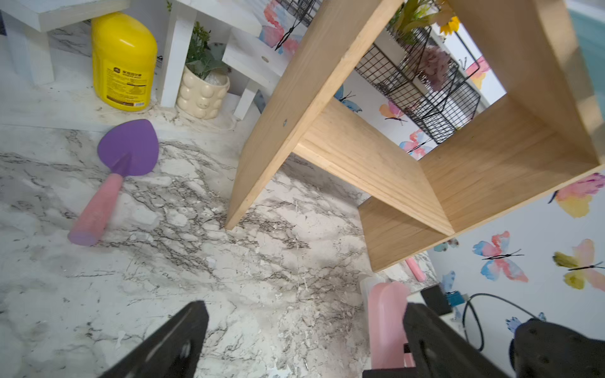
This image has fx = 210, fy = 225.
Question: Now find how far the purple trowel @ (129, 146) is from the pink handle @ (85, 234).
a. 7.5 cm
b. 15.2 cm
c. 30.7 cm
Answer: b

